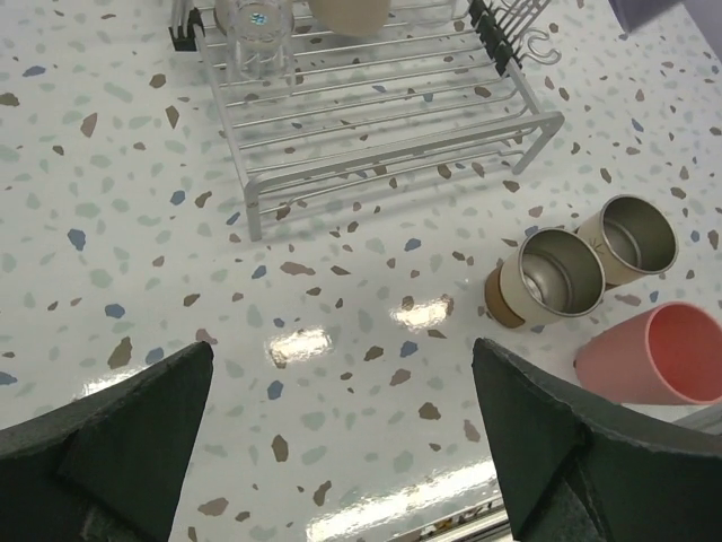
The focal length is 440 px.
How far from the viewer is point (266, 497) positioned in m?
0.333

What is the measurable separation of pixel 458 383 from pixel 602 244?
0.574ft

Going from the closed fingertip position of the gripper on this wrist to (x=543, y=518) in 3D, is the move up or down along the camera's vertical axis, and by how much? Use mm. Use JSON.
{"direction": "down", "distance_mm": 28}

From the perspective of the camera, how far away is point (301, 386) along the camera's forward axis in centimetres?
36.6

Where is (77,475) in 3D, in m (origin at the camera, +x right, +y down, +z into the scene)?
(-0.051, 0.035, 0.076)

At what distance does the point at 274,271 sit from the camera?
395mm

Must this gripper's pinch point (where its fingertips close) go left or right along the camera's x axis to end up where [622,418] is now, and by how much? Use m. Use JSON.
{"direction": "right", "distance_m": 0.055}

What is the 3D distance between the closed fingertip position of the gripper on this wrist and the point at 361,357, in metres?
0.240

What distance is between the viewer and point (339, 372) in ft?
1.233

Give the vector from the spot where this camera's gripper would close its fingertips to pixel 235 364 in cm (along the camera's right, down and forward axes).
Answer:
(-10.1, 4.9, 21.3)

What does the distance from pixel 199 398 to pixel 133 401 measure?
4.0cm

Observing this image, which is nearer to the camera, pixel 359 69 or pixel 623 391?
pixel 623 391

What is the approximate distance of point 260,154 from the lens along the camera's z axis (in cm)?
43.3

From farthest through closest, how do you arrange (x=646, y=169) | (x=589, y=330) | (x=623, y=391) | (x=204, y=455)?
1. (x=646, y=169)
2. (x=589, y=330)
3. (x=623, y=391)
4. (x=204, y=455)

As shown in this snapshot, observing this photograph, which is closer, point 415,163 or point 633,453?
point 633,453

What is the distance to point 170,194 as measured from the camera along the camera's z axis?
40.1 cm

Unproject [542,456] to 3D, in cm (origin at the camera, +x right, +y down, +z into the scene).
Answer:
(3.7, 3.9, 9.4)

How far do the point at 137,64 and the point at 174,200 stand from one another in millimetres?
161

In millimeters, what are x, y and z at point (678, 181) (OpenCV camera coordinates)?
(381, -114, 533)

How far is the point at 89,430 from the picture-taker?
3.17 inches

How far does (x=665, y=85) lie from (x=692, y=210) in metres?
0.194

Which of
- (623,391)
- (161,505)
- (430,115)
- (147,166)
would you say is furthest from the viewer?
(430,115)

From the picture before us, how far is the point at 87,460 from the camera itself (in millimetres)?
79

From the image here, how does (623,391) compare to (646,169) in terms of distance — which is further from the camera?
(646,169)

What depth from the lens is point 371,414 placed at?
0.369m

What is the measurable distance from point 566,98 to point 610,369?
0.352 m

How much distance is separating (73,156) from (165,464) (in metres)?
0.390
